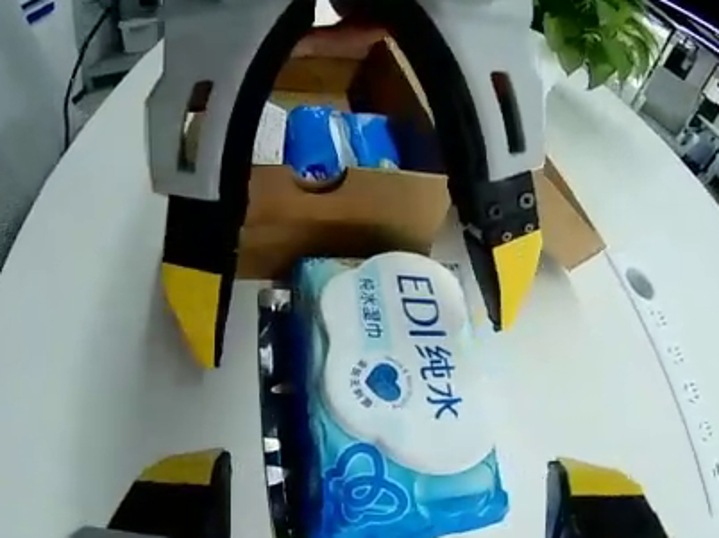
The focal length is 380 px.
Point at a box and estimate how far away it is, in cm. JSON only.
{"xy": [355, 215], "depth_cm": 20.6}
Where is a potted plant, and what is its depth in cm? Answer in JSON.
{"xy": [589, 18], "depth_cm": 42.2}
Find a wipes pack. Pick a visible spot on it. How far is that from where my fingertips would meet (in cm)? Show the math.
Where the fingertips would meet: at (419, 437), depth: about 12.8 cm
Wipes pack: at (401, 472), depth: about 13.0 cm
Forward = object depth - fingertip depth = 13.0 - 12.8 = 0.2 cm
Right of the fingertips: about -0.6 cm
Down from the fingertips: about 1.6 cm
Total distance = sqrt(forward^2 + right^2 + down^2) = sqrt(0.2^2 + (-0.6)^2 + 1.6^2) = 1.7 cm
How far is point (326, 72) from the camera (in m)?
0.39
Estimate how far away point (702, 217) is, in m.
0.53
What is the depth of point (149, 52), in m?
0.44
